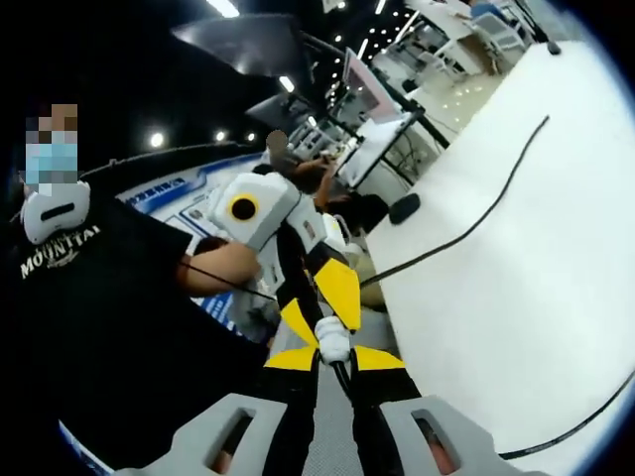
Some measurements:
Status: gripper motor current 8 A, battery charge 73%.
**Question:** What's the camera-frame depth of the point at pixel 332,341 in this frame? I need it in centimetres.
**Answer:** The depth is 11.1cm.

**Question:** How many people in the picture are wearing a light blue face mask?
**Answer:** One person is wearing a light blue face mask.

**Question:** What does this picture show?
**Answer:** A tilted wide-angle view of an indoor workspace shows a grey, black and yellow gripper beside a white table, with a person in a black T-shirt on the left and other people and desks in the background.

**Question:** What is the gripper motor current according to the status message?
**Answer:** The gripper motor current is 8 A.

